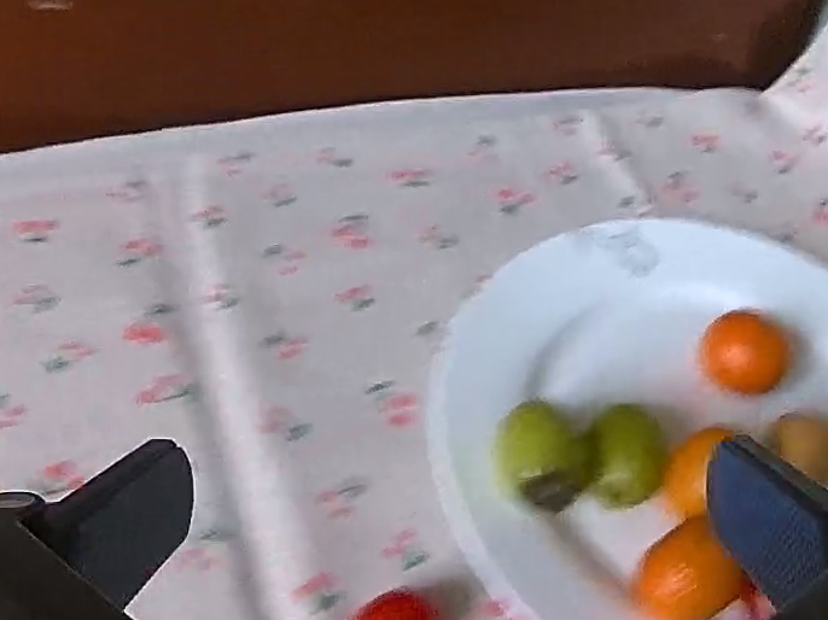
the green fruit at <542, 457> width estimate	1.2in.
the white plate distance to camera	12.9in.
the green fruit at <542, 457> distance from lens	9.9in.
